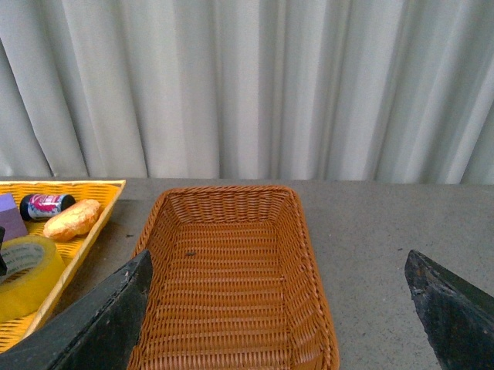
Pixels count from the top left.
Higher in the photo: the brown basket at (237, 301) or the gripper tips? the gripper tips
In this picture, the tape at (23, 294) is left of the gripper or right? left
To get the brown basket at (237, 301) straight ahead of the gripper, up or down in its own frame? down
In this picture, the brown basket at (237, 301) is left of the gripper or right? left
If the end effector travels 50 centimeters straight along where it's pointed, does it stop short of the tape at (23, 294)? no
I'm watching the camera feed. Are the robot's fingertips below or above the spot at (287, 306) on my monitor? above
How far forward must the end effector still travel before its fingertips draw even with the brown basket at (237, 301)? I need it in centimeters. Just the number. 19.7
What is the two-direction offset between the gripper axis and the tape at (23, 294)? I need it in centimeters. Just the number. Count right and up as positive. [-28.7, -23.4]
